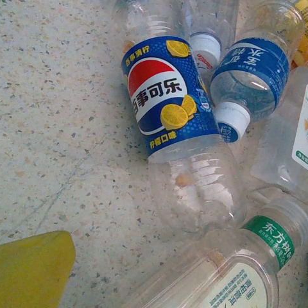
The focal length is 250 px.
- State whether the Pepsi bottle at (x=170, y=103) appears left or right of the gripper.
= left
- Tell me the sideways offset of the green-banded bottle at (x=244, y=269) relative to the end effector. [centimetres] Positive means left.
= -2.9
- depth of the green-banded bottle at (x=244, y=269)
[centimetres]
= 14.7
